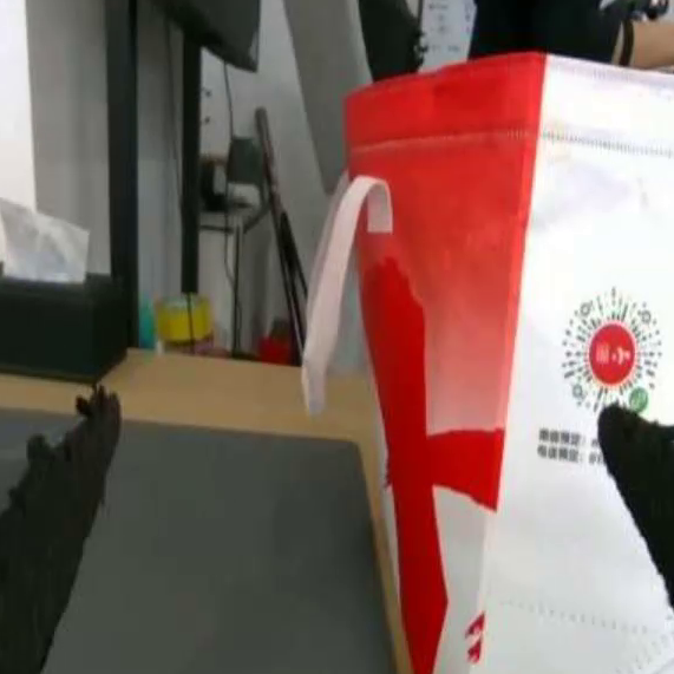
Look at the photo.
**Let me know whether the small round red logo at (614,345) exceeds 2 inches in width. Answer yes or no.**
No

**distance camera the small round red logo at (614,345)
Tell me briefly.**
Looks like 10.4 inches.

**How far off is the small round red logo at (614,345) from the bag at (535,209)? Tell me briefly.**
2.4 inches or so.

